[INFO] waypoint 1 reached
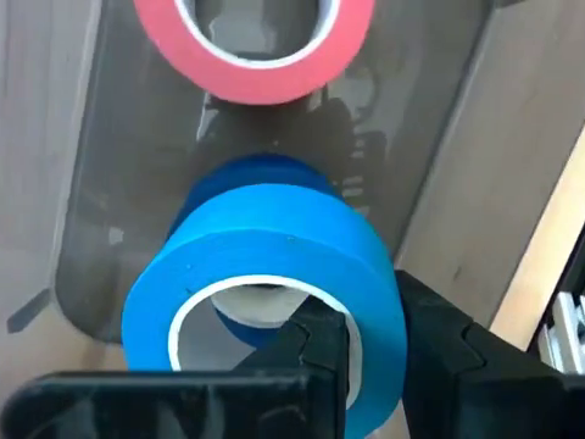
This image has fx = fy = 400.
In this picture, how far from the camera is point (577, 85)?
Approximately 15.3 cm
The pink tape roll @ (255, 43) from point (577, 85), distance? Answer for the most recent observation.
Approximately 13.1 cm
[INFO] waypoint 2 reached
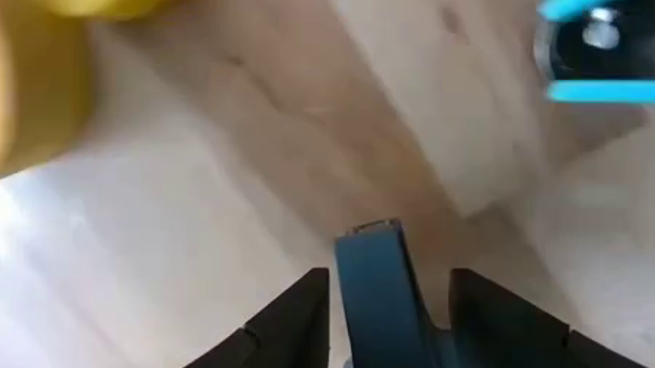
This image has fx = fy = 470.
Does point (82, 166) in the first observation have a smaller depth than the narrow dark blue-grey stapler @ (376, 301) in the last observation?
Nope
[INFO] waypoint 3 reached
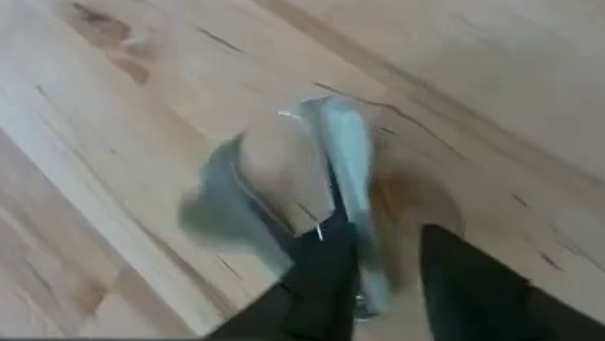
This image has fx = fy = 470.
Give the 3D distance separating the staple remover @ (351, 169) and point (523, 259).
Approximately 5.0 cm
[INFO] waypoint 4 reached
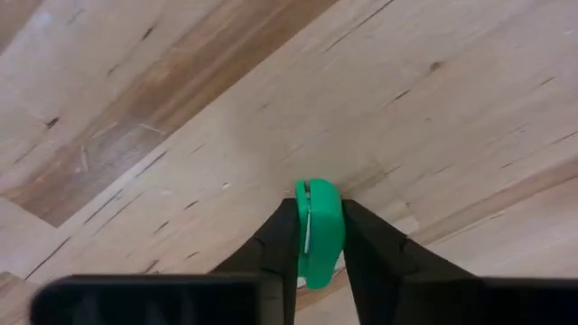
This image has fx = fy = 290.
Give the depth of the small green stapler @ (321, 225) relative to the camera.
Approximately 8.6 cm
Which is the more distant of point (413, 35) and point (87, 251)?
Point (87, 251)
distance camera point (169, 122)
Approximately 8.0 cm
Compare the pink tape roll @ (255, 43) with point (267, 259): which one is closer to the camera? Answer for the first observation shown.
Point (267, 259)
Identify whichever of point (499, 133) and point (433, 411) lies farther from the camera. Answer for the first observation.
Point (499, 133)
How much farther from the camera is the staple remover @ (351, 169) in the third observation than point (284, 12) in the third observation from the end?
2.4 cm
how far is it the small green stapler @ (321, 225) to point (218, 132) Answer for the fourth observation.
Approximately 4.0 cm
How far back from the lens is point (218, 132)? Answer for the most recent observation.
Approximately 8.2 cm
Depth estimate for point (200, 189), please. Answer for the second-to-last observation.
Approximately 14.8 cm
